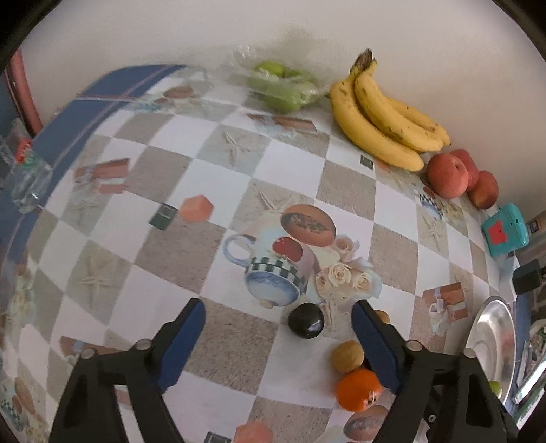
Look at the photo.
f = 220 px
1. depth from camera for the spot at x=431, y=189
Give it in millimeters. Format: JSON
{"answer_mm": 266}
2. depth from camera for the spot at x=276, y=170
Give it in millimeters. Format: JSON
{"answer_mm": 220}
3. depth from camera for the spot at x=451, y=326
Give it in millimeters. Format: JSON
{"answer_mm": 167}
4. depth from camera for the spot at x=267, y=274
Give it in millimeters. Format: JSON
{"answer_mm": 170}
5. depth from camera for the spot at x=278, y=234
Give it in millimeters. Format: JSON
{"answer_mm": 188}
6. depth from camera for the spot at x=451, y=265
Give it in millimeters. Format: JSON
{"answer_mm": 205}
